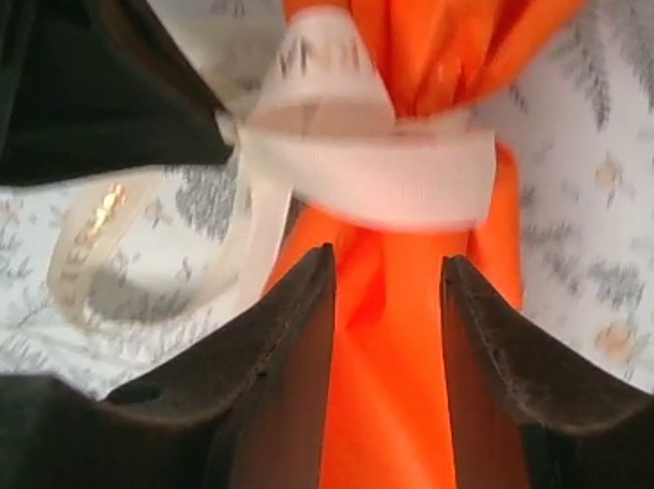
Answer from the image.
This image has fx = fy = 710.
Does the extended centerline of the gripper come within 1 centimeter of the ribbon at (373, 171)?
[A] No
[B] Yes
[A] No
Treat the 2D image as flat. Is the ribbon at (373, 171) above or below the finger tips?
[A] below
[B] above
[B] above
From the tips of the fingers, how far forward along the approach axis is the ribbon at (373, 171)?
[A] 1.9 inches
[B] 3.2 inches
[A] 1.9 inches
